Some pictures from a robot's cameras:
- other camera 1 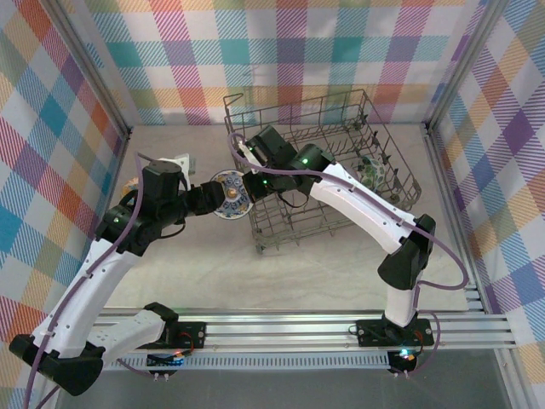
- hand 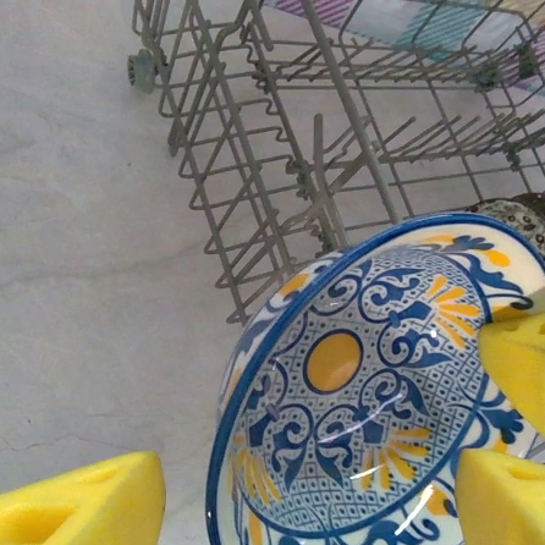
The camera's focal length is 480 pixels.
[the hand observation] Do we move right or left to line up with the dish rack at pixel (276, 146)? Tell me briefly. Relative to my fingers, the dish rack at pixel (276, 146) is on my left.
